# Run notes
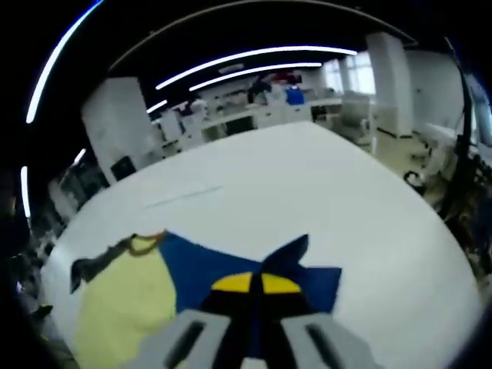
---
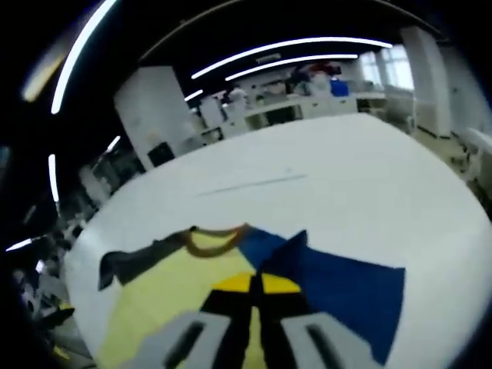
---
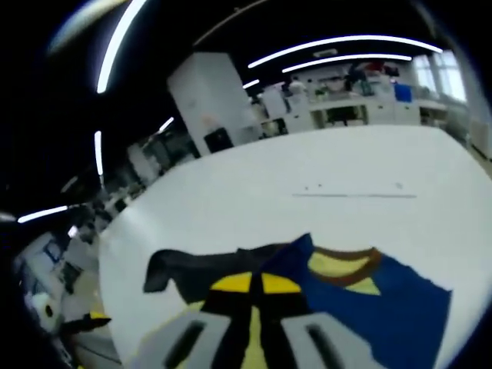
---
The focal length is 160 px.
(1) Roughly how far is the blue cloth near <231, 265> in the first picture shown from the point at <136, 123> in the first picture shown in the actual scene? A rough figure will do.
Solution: 3353 millimetres.
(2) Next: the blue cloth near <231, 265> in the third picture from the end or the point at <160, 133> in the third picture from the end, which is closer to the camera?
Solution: The blue cloth near <231, 265> in the third picture from the end.
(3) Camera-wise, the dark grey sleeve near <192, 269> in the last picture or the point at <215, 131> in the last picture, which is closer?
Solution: The dark grey sleeve near <192, 269> in the last picture.
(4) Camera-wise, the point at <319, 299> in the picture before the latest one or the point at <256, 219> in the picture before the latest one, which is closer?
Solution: The point at <319, 299> in the picture before the latest one.
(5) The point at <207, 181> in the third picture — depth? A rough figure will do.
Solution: 755 millimetres.
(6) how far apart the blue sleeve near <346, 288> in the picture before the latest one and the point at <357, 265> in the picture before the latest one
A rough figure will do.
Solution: 34 millimetres.
